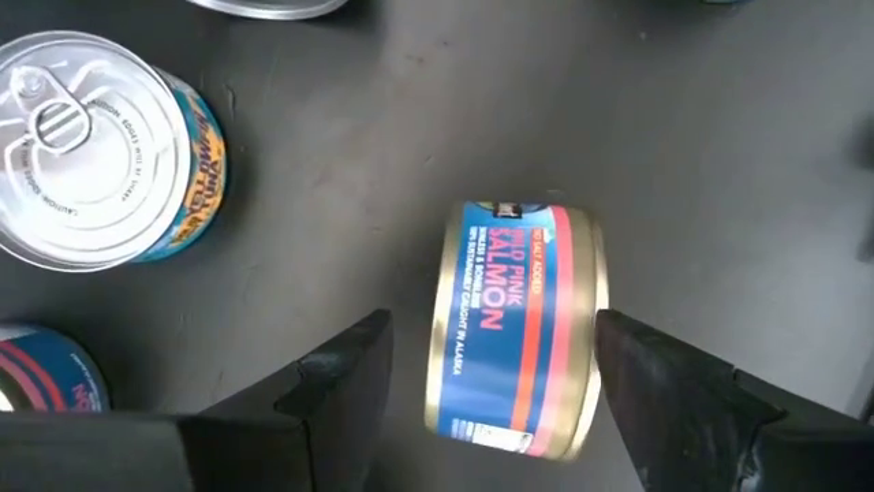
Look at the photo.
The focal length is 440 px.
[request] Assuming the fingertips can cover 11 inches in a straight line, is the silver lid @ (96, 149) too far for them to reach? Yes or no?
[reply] no
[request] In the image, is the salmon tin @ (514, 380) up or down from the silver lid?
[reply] down
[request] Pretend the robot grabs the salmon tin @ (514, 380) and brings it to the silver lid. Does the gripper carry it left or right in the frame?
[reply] left
